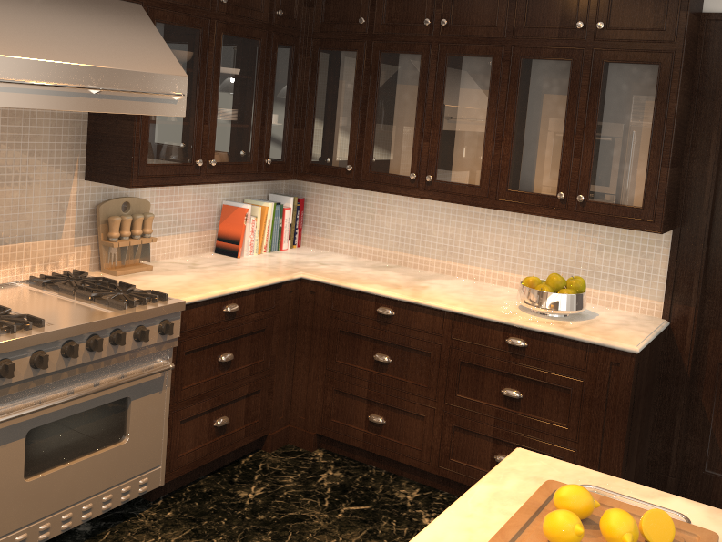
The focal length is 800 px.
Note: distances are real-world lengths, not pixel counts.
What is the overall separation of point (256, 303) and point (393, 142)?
109cm

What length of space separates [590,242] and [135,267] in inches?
86.8

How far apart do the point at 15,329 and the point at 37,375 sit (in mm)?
186

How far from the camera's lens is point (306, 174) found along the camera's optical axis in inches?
175

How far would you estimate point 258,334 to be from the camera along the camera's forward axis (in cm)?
397

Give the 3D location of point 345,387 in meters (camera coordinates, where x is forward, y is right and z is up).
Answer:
(4.11, -0.08, -0.58)

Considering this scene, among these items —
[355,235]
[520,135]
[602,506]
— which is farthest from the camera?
[355,235]

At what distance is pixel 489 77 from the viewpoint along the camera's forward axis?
3.81 metres

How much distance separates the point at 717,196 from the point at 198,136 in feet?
8.02

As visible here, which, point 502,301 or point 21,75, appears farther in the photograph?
point 502,301

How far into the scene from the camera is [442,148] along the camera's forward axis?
13.1ft

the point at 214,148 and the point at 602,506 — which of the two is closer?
the point at 602,506

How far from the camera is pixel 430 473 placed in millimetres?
3974

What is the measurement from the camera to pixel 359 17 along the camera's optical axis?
415cm

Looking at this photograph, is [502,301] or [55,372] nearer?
[55,372]

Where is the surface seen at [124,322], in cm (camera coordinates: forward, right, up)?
(309, -90, -19)

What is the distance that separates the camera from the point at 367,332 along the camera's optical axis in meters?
4.00

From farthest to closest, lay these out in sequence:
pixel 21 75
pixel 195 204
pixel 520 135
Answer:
pixel 195 204 > pixel 520 135 > pixel 21 75

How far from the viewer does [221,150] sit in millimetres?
3935

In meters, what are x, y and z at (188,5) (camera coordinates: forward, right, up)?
(3.55, -0.78, 1.20)

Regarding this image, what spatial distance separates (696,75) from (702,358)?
1.32 m

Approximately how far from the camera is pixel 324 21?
4265 millimetres

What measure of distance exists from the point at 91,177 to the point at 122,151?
0.23 metres
